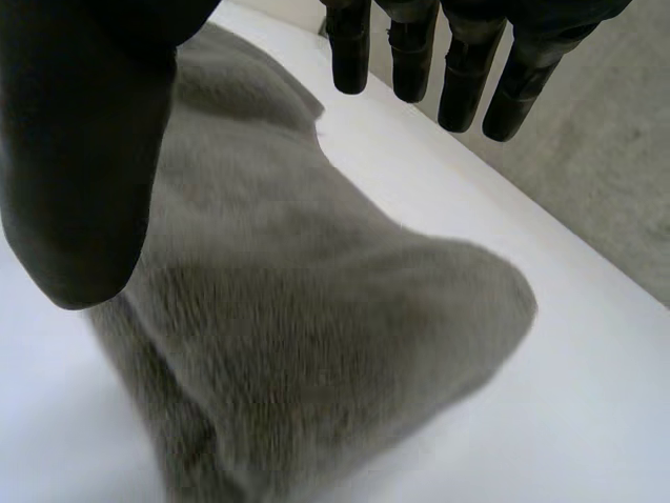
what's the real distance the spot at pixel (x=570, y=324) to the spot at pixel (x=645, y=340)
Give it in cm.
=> The spot at pixel (x=570, y=324) and the spot at pixel (x=645, y=340) are 12.4 cm apart.
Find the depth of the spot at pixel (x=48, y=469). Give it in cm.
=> Measured from the camera, the spot at pixel (x=48, y=469) is 15.3 cm away.
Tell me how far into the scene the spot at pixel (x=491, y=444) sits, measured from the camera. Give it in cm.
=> The estimated depth of the spot at pixel (x=491, y=444) from the camera is 24.7 cm.
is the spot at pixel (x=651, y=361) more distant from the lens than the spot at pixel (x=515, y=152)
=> no
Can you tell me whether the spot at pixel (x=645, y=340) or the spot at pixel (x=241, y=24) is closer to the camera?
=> Of the spot at pixel (x=645, y=340) and the spot at pixel (x=241, y=24), the camera is closer to the spot at pixel (x=645, y=340).
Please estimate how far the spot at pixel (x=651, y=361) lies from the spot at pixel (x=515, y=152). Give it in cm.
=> Measured in 3D, the distance from the spot at pixel (x=651, y=361) to the spot at pixel (x=515, y=152) is 38.1 cm.
